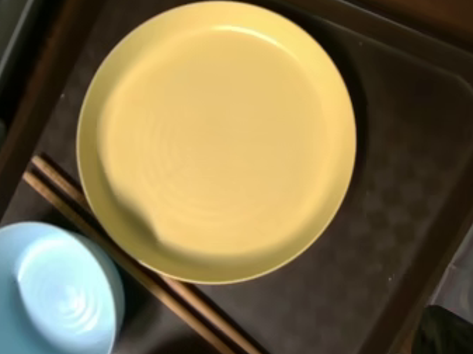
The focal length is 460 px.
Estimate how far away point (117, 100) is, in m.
0.330
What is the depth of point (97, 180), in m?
0.328
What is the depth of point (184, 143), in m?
0.322
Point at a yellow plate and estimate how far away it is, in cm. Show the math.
Location: (216, 127)
Edges: (216, 2), (216, 283)
Size in pixels = 283 - 2 = 281 px
True size ≈ 18.7 cm
Depth = focal length × true size / size in pixels = 460 × 18.7 / 281 = 30.6 cm
